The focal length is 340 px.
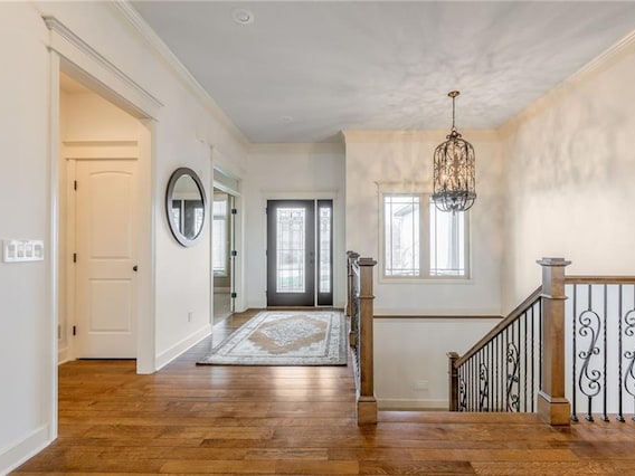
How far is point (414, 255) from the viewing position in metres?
5.77

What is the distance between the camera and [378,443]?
6.68 ft

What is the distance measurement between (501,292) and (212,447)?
16.8 ft

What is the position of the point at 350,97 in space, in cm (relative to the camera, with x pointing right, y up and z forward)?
(42, 174, 425)

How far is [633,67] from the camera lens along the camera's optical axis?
296 centimetres

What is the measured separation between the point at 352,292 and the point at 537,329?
8.81 feet

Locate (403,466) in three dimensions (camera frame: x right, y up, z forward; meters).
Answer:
(0.46, -1.22, 1.82)

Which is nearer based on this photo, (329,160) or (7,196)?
(7,196)

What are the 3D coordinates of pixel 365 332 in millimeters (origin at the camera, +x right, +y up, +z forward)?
(327, -644, 2331)

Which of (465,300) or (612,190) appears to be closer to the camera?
(612,190)

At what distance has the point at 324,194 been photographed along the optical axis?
632cm

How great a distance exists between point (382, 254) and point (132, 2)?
4.43 metres

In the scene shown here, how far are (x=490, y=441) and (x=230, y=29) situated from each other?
3567 millimetres

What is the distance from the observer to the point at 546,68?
3524 millimetres

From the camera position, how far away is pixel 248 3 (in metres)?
2.61

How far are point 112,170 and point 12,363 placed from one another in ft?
7.57

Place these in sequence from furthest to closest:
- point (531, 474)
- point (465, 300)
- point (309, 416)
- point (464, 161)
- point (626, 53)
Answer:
1. point (465, 300)
2. point (464, 161)
3. point (626, 53)
4. point (309, 416)
5. point (531, 474)

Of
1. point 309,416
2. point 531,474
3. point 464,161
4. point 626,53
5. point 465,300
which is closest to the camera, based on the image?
point 531,474

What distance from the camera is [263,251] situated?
21.1 feet

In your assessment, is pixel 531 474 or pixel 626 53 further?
pixel 626 53

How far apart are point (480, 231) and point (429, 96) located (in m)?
2.56

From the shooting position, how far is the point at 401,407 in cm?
542

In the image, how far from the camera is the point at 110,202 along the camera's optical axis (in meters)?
3.65
